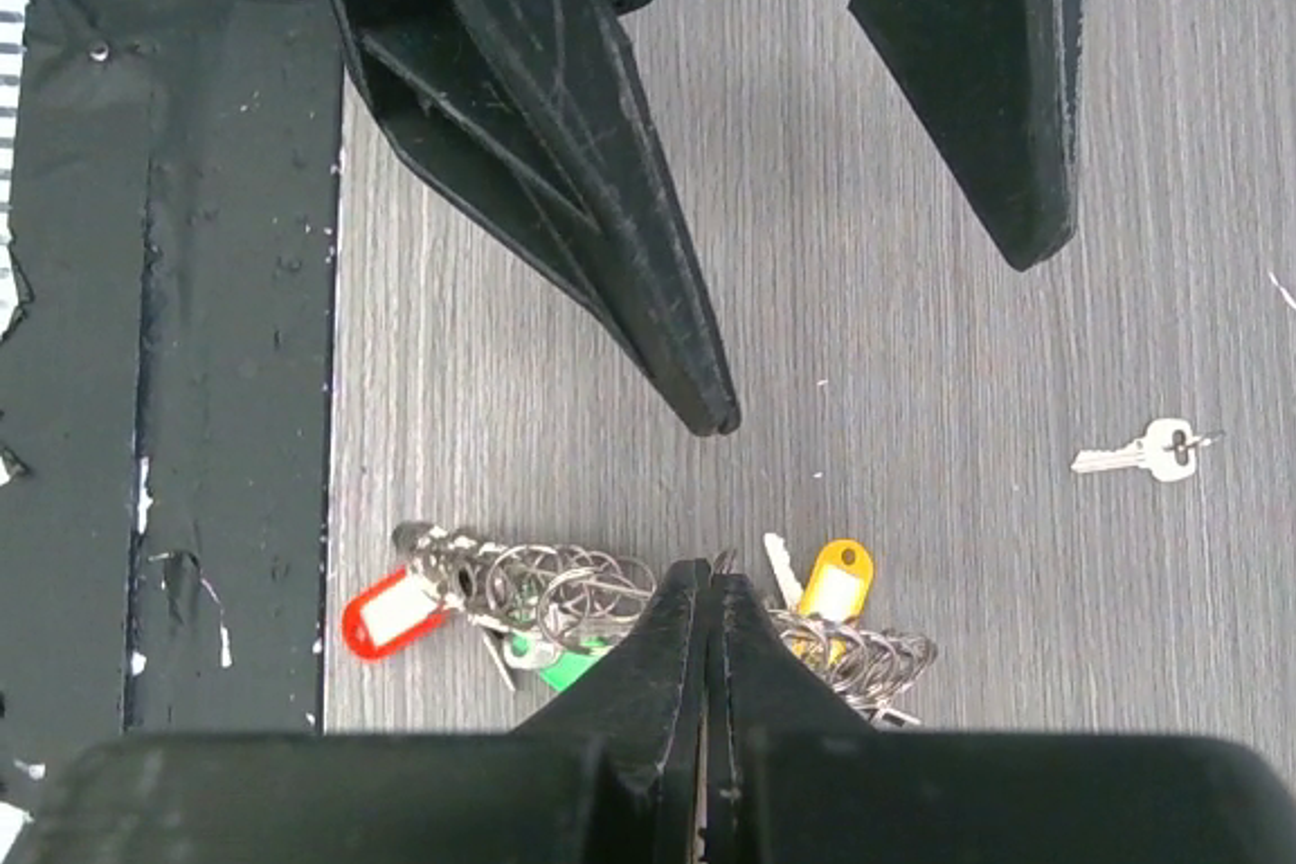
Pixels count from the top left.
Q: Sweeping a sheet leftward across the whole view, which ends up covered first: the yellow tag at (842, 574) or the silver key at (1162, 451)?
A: The silver key.
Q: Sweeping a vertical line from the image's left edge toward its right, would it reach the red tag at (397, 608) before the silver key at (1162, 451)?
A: Yes.
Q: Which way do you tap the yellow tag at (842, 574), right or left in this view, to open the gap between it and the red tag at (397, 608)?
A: Right.
